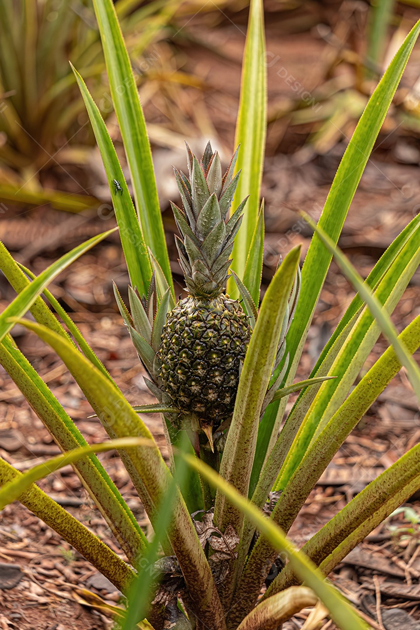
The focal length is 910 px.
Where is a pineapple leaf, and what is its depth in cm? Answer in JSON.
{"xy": [255, 260], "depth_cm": 97.6}
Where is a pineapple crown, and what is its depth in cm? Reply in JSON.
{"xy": [206, 221], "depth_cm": 85.5}
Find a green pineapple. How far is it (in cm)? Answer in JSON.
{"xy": [203, 316], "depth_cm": 85.7}
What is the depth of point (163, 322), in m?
0.89
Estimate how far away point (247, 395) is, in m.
0.79
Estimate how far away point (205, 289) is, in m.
0.87
